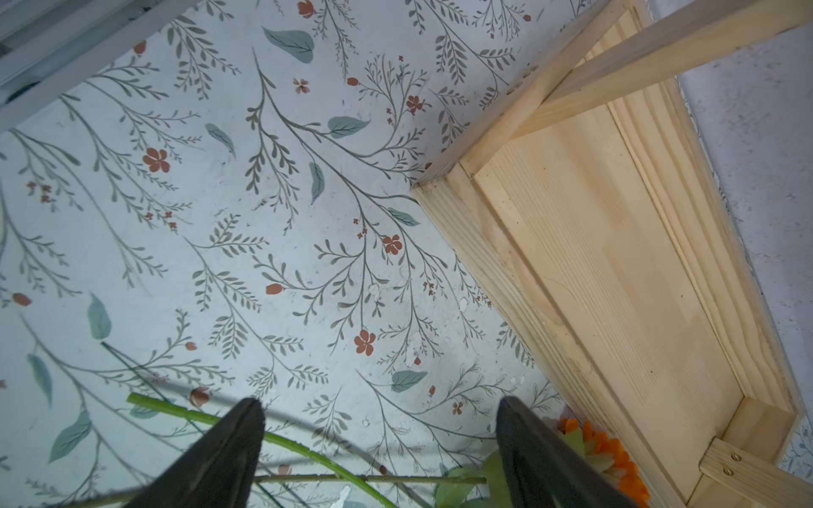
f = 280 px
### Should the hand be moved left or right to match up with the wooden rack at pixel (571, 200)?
right

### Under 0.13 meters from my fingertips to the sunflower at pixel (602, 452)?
no

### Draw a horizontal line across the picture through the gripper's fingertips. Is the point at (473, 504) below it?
yes

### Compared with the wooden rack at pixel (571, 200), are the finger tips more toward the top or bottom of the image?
bottom

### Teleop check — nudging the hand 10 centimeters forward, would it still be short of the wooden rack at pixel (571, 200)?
yes

